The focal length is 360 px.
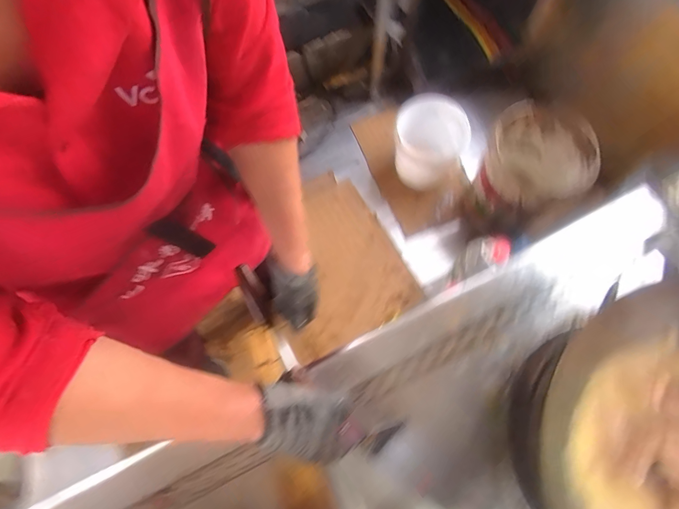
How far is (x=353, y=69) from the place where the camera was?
1.536 meters

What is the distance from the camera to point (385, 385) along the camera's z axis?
1.804 feet

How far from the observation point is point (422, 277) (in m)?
1.301

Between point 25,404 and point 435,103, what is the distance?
1.367 m

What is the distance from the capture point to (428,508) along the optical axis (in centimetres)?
48.5

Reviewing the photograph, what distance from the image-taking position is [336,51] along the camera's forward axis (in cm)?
151.7

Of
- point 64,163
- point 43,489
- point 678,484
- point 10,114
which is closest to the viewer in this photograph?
point 10,114

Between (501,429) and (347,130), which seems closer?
(501,429)

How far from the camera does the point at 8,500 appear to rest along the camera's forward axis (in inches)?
36.02

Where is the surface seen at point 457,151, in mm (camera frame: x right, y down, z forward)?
(439, -382, 1334)

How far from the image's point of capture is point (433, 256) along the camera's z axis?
135.4 centimetres

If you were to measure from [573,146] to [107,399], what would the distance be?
4.412 feet

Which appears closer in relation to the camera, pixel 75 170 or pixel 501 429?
pixel 75 170

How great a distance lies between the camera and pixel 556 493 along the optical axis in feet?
1.532

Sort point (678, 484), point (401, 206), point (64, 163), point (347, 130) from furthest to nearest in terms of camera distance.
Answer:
point (347, 130)
point (401, 206)
point (678, 484)
point (64, 163)

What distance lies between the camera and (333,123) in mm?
1576

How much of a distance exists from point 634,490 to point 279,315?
502 millimetres

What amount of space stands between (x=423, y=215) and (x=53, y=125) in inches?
49.30

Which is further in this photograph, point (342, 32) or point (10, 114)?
point (342, 32)

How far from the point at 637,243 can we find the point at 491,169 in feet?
1.796

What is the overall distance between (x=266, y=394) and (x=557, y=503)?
1.357 ft

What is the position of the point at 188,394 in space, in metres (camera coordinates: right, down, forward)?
(-0.134, 0.124, 0.320)

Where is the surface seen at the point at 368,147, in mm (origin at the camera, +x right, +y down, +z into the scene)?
(124, -456, 1531)
